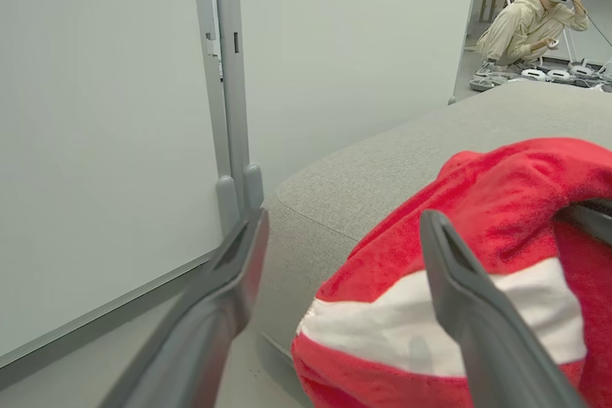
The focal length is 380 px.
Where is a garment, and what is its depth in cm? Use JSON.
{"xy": [527, 23], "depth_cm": 253.7}
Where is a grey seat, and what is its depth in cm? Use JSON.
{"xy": [343, 192], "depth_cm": 50.4}
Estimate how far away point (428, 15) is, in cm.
107.7
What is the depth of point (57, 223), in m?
0.594
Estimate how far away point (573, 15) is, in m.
2.555
